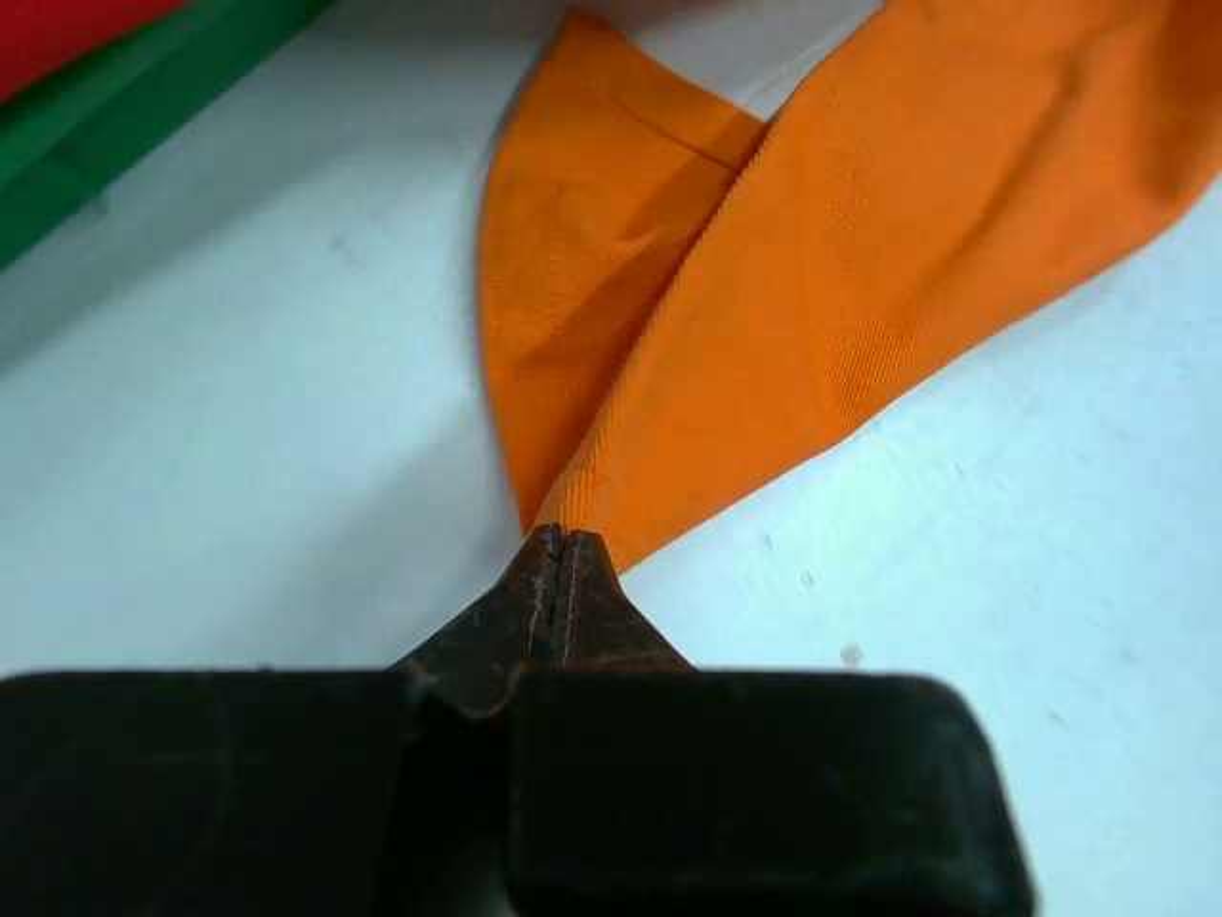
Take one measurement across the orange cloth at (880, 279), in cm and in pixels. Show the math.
Actual size ≈ 20.2 cm
Endpoints: (479, 296), (1099, 270)
Size in pixels = √((1099 − 479)² + (296 − 270)²) = 621 px
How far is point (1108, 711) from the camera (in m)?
0.258
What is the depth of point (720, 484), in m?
0.222
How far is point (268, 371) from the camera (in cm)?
21.2
